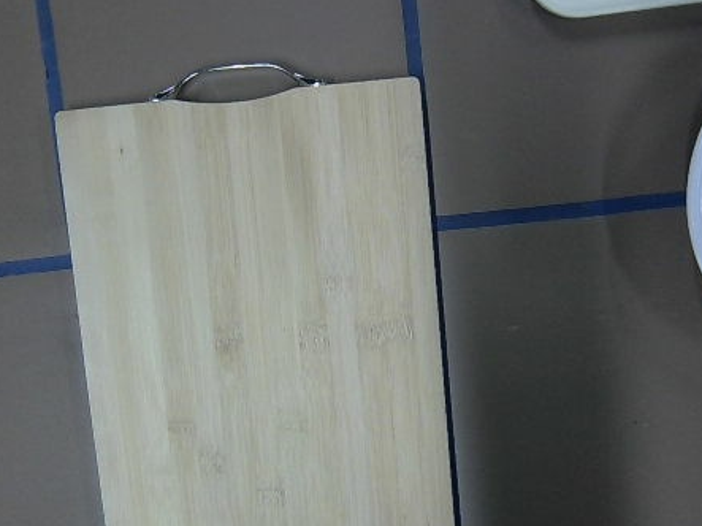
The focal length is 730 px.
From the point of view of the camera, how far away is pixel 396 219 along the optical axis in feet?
1.552

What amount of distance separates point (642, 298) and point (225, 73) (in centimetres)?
31.1

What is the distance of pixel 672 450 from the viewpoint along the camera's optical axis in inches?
19.03

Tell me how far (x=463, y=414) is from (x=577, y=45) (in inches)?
9.93

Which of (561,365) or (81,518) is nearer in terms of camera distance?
(561,365)

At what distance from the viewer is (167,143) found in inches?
18.96

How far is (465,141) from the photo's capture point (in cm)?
48.0

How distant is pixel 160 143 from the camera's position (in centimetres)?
48.2

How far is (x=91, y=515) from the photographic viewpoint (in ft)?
1.708

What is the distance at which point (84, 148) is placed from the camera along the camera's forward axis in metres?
0.487

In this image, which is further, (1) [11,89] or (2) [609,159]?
(1) [11,89]

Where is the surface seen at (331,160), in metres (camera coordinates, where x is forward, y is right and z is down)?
(0.473, -0.012, -0.065)

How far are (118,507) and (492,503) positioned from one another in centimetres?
25.7

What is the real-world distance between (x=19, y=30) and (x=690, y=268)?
0.469m

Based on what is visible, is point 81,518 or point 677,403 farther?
point 81,518

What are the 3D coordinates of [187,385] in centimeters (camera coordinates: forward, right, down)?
(49.2, -10.9, 8.2)

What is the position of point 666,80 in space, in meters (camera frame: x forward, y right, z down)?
(0.467, 0.201, -0.117)

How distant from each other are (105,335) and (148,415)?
0.201 ft

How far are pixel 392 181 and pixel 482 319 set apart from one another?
0.110m

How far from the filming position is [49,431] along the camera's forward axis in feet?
1.701

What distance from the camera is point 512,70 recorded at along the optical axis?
18.68 inches
